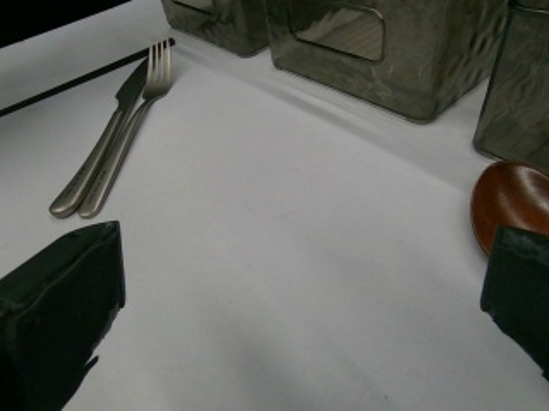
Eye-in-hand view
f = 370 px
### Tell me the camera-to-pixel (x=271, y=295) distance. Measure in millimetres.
Pixel (x=271, y=295) sits about 167 millimetres away.

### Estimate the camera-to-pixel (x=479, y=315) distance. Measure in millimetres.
It's about 146 millimetres away.

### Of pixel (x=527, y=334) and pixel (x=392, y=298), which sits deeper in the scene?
I think pixel (x=392, y=298).

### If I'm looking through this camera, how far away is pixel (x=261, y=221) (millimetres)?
I'd estimate 198 millimetres.

